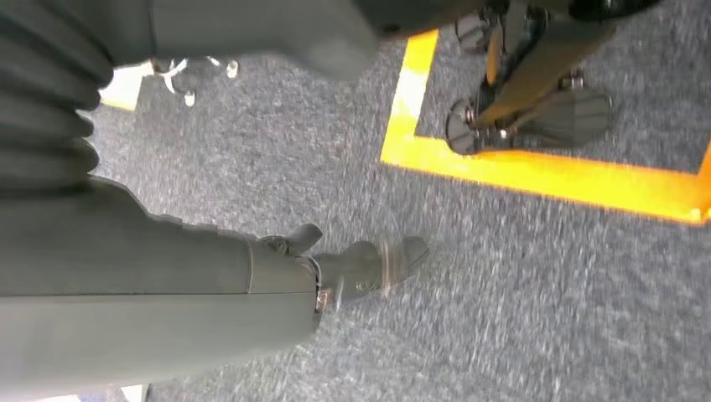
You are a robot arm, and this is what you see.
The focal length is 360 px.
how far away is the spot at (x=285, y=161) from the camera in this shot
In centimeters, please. Approx. 80.1 centimeters
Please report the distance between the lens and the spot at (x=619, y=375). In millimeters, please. Approx. 447 millimeters
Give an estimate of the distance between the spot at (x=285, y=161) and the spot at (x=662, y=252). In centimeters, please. Approx. 66.1 centimeters
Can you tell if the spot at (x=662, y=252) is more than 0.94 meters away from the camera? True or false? False
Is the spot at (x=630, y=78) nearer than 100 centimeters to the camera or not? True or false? True
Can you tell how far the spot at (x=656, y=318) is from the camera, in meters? Approx. 0.432 meters
